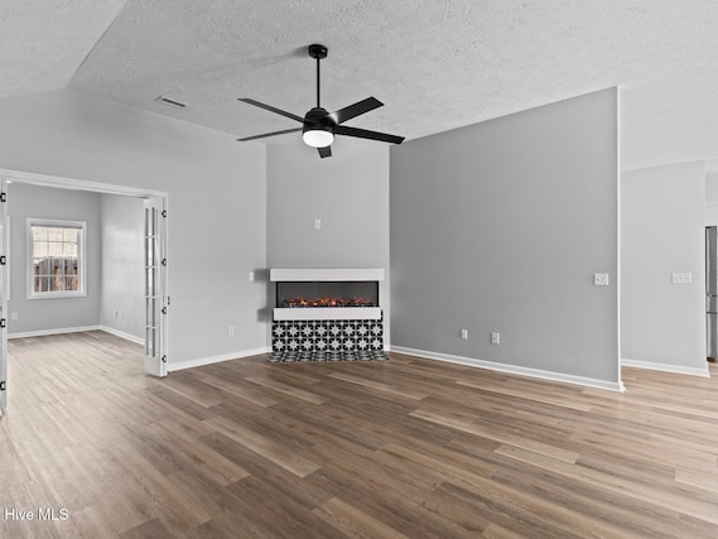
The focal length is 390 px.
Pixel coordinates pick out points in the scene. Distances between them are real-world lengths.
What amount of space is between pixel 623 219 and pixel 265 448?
522 centimetres

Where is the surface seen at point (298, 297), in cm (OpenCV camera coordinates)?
(-90, 41, 583)

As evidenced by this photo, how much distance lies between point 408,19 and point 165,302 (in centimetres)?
389

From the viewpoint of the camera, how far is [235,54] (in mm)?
3233

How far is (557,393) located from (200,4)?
14.4 ft

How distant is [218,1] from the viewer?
2.55m

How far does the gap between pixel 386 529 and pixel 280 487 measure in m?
0.68

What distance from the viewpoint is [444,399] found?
3674 mm

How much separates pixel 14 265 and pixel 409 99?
24.7 ft

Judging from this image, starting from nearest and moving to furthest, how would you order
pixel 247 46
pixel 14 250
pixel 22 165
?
pixel 247 46
pixel 22 165
pixel 14 250

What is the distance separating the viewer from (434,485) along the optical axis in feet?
7.36

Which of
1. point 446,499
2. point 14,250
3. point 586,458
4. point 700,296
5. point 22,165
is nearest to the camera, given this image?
point 446,499

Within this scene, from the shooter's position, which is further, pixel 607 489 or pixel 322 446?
pixel 322 446

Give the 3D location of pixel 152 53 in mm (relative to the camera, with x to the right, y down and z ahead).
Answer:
(-1696, -1769, 3197)

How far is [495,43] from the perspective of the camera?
3.05 metres

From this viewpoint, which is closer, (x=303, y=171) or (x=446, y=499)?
(x=446, y=499)

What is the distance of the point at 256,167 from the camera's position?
18.7 feet

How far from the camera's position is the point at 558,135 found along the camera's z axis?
166 inches

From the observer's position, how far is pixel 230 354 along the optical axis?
5.34 metres

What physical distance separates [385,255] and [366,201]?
0.86m

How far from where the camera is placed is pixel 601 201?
13.0ft

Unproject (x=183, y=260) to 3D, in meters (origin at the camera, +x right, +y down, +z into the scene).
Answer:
(-2.18, -0.11, 4.86)

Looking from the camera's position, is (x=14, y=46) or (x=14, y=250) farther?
(x=14, y=250)
